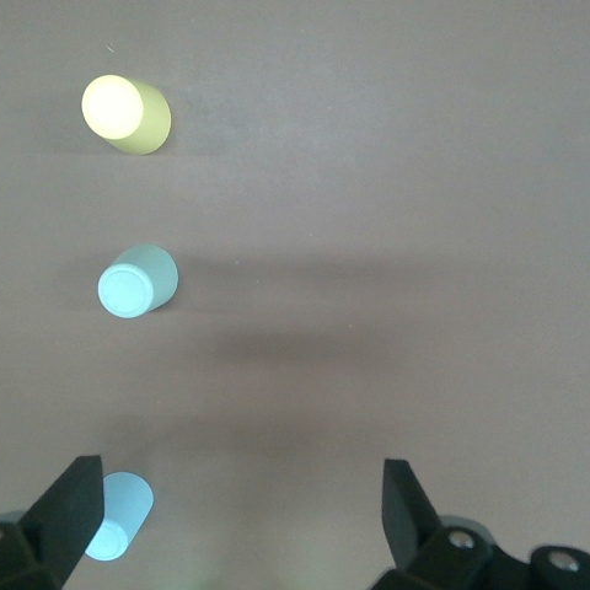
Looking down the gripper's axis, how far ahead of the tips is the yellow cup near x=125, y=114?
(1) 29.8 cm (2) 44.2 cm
(1)
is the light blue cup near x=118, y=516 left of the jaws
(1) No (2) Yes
(2)
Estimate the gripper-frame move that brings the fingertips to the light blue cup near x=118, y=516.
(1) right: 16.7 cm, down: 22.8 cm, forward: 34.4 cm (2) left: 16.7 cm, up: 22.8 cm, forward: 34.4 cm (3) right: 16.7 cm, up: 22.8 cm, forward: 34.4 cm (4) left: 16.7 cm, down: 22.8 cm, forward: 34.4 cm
(4)
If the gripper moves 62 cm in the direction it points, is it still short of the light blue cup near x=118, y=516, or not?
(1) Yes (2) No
(2)
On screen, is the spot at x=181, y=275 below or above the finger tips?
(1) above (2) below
(1)
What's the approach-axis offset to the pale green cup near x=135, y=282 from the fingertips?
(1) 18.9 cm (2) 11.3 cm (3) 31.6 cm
(3)
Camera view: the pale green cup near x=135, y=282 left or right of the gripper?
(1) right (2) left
(2)
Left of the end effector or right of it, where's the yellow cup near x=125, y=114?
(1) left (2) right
(1)
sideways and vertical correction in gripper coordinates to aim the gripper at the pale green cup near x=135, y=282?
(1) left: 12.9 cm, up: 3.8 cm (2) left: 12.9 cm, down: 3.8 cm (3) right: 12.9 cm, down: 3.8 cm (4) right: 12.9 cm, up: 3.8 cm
(1)
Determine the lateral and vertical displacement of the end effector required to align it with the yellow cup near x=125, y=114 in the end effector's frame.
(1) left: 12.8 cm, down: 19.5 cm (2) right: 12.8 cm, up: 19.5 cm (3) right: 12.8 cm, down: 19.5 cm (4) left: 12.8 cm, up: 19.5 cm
(4)
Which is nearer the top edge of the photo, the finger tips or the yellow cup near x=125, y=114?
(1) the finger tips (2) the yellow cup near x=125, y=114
(2)
